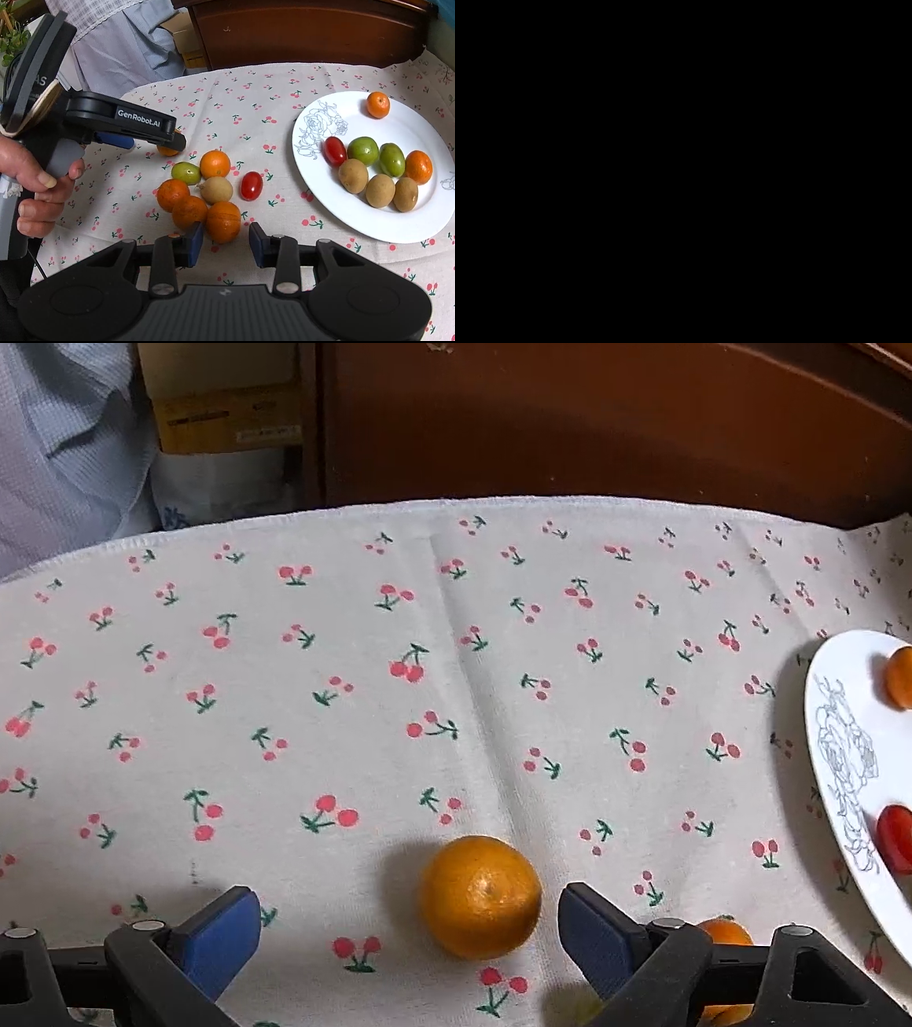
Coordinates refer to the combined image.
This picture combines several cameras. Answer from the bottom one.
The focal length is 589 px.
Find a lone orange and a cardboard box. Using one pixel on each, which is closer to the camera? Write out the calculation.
Lone orange: pixel (480, 897), depth: about 15.1 cm
Cardboard box: pixel (208, 375), depth: about 36.3 cm
Comparison: 15.1 < 36.3
Closer to the camera: lone orange
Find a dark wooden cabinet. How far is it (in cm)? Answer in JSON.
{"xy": [609, 384], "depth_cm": 26.7}
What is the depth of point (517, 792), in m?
0.196
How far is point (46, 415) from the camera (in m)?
0.327
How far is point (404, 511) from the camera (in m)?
0.266
